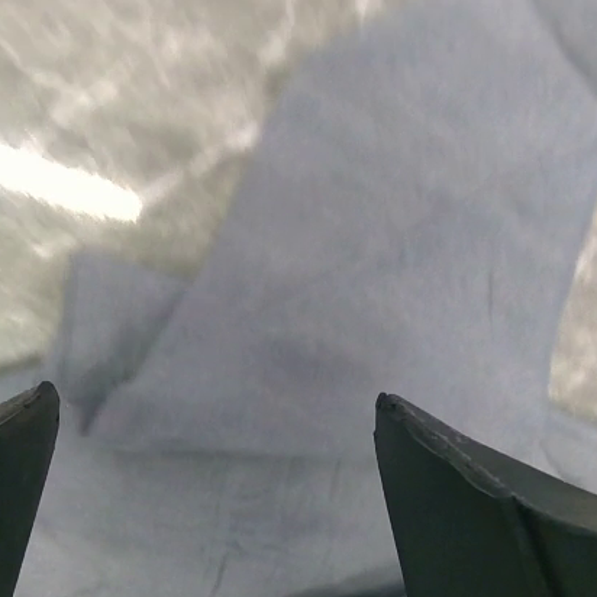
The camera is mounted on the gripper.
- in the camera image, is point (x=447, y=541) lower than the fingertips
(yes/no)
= yes
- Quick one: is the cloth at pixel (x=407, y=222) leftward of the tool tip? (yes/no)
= no
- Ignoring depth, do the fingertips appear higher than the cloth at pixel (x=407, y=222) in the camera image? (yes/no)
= no
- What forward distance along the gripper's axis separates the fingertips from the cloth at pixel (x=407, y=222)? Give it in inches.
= 4.9
